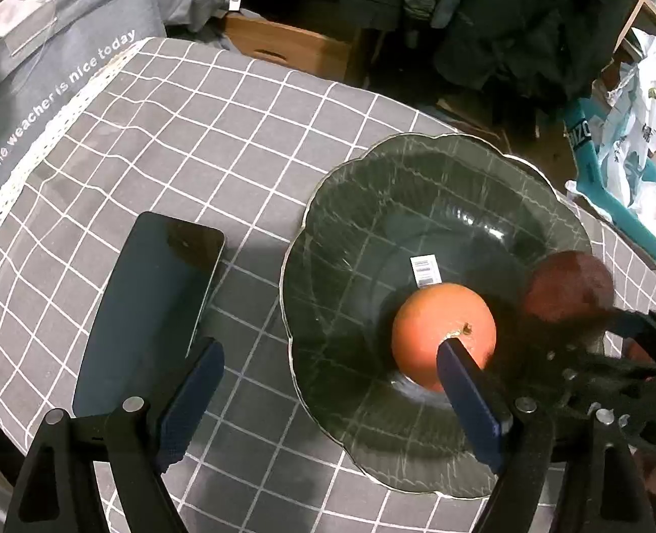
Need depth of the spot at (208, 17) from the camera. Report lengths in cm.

43.7

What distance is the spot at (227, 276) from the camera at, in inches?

8.1

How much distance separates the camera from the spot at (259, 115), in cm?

24.1

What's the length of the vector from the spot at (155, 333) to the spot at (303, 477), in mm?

131

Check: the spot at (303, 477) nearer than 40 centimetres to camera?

yes

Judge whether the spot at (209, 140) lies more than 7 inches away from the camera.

yes

